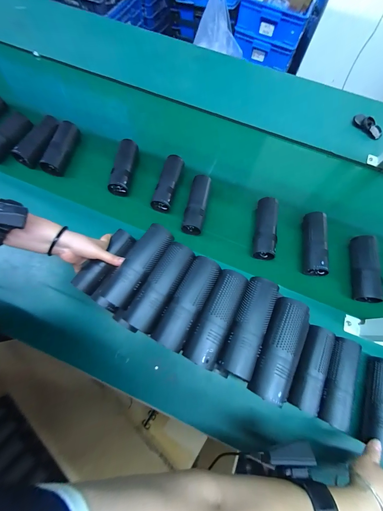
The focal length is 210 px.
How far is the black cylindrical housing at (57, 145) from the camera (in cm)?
61.2
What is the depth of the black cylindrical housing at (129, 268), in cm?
38.9
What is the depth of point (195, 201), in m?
0.543
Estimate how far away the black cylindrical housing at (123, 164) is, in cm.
60.3
